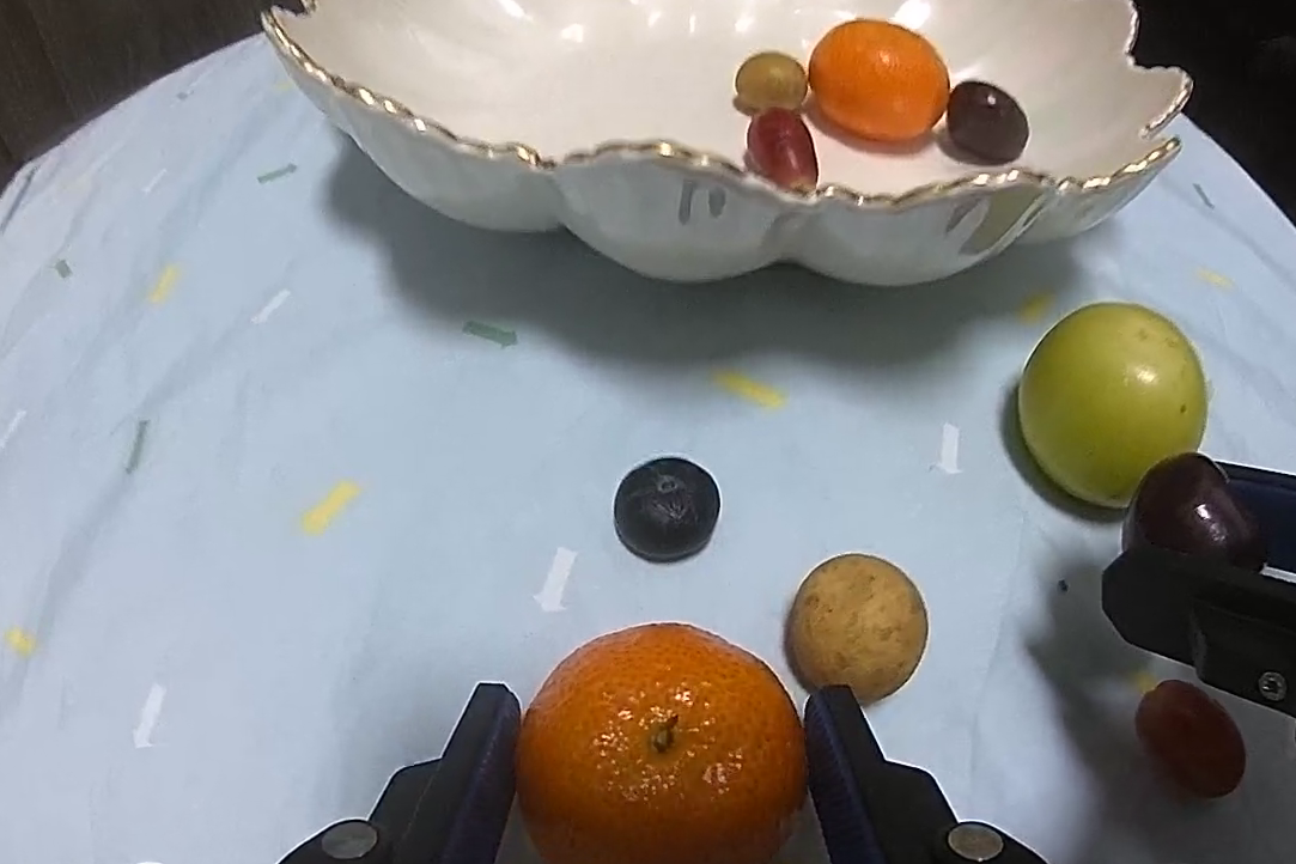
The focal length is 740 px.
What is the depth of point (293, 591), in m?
0.141
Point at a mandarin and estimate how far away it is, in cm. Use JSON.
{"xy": [662, 760], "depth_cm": 9.8}
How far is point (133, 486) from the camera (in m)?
0.149
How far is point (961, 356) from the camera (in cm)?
17.9
